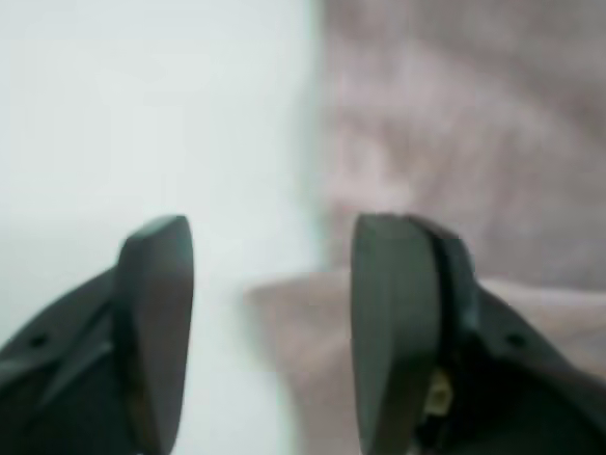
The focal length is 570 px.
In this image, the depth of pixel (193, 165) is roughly 8.6 inches.
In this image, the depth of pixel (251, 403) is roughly 9.2 inches.
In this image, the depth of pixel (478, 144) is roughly 7.3 inches.
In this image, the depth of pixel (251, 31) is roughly 7.9 inches.
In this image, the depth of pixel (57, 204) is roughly 9.7 inches.
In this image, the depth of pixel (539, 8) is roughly 6.7 inches.
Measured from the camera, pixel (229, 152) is 8.4 inches away.
